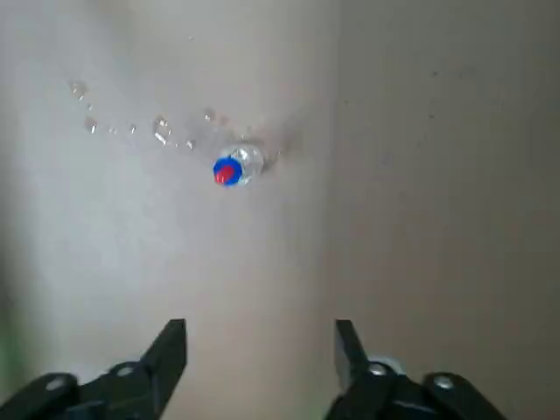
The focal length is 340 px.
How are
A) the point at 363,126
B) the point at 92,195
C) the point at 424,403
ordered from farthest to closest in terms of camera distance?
the point at 92,195 → the point at 363,126 → the point at 424,403

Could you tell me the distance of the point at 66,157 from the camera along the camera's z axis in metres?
0.545

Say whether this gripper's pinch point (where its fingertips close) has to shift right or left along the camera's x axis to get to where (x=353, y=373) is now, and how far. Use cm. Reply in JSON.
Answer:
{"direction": "right", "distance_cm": 3.1}

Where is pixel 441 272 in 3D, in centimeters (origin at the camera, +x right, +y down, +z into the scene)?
(24.8, 9.5, 52.2)

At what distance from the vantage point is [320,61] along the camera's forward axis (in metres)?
0.464

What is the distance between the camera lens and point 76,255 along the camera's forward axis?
590mm

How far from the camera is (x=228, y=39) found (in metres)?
0.471

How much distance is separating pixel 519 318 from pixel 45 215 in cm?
79.4

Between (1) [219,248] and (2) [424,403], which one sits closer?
(2) [424,403]

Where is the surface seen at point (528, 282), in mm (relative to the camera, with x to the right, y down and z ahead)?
(374, 107, 509)

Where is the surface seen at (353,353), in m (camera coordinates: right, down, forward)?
(0.024, 0.048, 0.113)

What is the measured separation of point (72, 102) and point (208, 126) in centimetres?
22.0

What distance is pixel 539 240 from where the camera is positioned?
1.612 feet

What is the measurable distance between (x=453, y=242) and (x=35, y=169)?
0.679 metres

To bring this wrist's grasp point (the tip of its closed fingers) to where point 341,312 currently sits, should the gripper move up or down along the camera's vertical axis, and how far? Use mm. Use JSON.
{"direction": "down", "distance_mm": 113}

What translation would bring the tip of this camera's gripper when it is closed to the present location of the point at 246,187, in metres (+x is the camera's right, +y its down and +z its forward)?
(-0.045, -0.091, 0.368)

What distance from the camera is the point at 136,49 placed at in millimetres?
489

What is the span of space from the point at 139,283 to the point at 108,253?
0.243ft

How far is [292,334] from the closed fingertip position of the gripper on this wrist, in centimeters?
45.3

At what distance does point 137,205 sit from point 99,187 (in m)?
0.070

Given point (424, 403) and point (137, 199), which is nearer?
point (424, 403)

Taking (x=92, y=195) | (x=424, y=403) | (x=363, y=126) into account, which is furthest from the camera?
(x=92, y=195)

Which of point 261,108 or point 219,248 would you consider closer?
point 261,108

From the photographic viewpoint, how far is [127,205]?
554 mm

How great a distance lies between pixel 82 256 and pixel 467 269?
2.092 feet

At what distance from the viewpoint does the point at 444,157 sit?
1.565ft

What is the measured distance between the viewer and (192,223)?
21.61 inches
